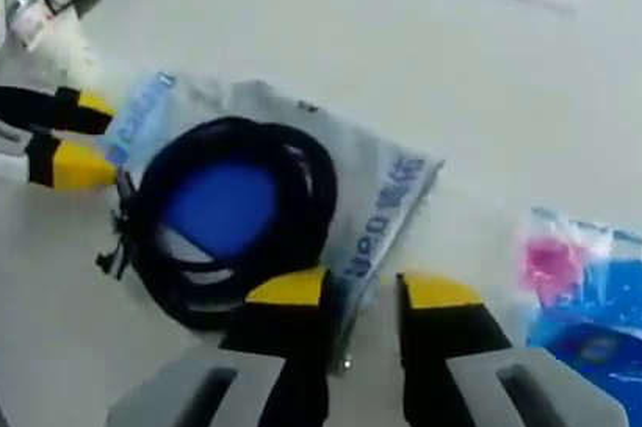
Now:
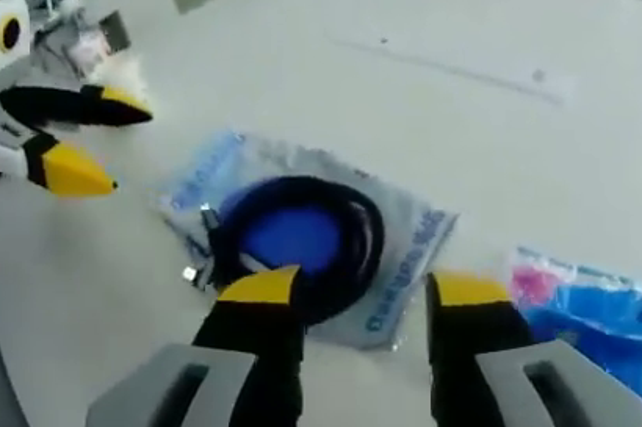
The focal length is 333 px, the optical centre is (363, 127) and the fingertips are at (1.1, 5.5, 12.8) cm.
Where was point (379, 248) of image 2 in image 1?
[329, 208]
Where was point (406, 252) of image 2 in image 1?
[369, 218]
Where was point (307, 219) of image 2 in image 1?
[240, 175]
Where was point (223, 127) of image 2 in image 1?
[156, 70]
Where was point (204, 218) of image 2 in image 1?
[117, 184]
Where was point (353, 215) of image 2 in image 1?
[290, 162]
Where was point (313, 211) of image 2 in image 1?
[247, 164]
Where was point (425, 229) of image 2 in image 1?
[396, 183]
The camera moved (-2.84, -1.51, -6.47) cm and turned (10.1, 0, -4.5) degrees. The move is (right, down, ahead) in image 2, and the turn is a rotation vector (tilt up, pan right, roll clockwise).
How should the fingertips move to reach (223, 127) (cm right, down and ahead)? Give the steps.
Match in image 1: (156, 70)
Lens distortion: too large to triangulate
Depth by eye ≈ 32.0 cm
Right of the camera ≈ -14.3 cm
Down from the camera ≈ 0.0 cm
From the fingertips = (right, down, depth) − fingertips = (-14.3, 0.0, 32.0) − (1.1, 5.5, 12.8) = (-15.4, -5.5, 19.2) cm
Is that point where the fingertips would close? no
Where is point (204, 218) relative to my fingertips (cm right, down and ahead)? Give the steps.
Match in image 1: (117, 184)
Lens distortion: too large to triangulate
Depth by eye ≈ 20.2 cm
Right of the camera ≈ -10.8 cm
Down from the camera ≈ 6.2 cm
From the fingertips = (right, down, depth) − fingertips = (-10.8, 6.2, 20.2) − (1.1, 5.5, 12.8) = (-11.9, 0.7, 7.4) cm
Is that point where the fingertips would close? no
